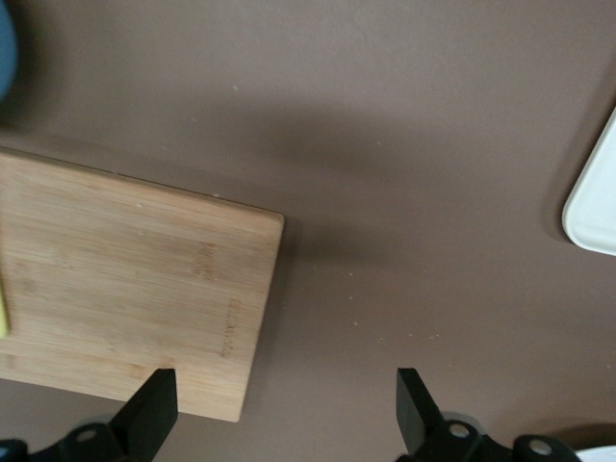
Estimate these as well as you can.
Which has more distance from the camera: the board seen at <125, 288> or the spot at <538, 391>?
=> spot at <538, 391>
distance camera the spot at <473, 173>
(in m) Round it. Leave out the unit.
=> 0.30
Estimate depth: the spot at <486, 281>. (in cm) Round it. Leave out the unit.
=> 34
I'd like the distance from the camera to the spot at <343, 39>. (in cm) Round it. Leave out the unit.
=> 26
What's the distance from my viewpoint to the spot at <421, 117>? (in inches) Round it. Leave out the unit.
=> 11
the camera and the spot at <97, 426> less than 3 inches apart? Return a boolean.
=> false
